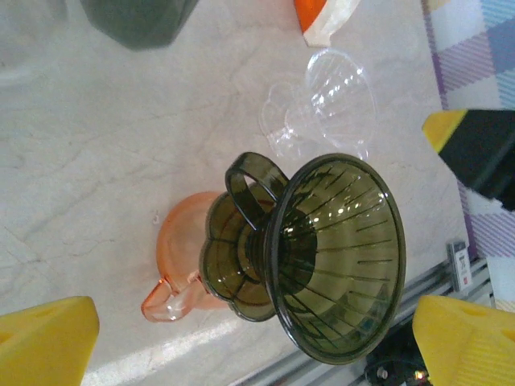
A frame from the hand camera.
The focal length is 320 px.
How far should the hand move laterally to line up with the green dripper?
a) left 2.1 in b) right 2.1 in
b
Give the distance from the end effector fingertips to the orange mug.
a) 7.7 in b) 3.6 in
a
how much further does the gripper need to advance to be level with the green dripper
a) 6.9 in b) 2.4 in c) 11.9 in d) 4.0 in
d
